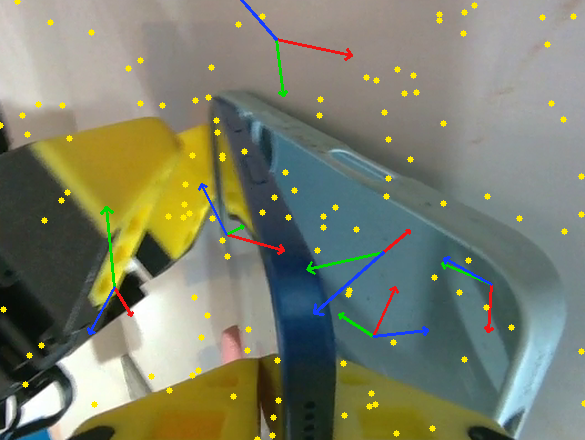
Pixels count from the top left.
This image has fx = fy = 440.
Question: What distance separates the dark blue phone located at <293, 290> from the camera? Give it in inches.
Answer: 2.4 in

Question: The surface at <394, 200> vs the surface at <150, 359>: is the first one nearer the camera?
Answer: yes

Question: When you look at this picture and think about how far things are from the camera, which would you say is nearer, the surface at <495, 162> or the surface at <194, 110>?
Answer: the surface at <495, 162>

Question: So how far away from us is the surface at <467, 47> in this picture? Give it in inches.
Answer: 3.7 in

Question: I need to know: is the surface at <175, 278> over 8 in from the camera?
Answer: yes

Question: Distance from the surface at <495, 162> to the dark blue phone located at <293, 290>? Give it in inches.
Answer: 2.4 in

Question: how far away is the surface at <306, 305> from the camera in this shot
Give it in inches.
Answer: 2.4 in

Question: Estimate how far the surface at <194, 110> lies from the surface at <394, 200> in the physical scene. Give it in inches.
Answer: 6.0 in

